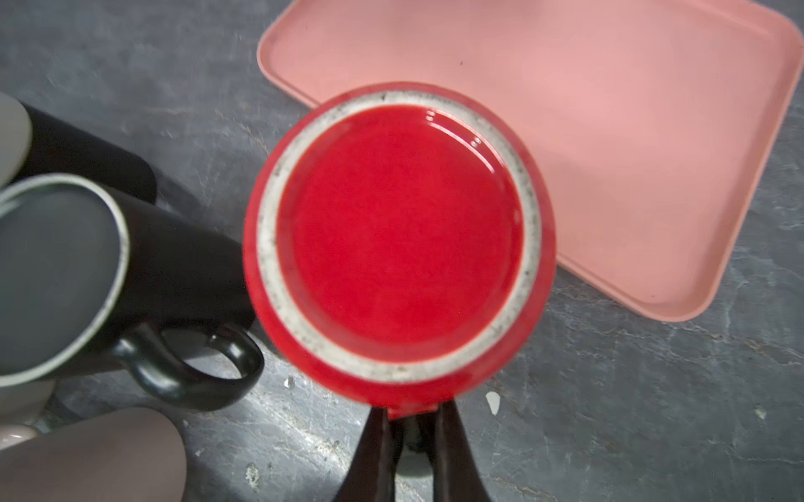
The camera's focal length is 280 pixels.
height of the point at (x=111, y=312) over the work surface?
9.5 cm
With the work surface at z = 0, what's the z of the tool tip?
9.9 cm
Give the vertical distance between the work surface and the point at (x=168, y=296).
7.5 cm
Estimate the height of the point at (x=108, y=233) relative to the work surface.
9.6 cm
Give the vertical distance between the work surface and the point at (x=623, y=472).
0.0 cm
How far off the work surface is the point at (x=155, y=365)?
8.2 cm
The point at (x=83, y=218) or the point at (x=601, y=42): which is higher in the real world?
The point at (x=83, y=218)
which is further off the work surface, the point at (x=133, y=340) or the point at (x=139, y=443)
The point at (x=133, y=340)
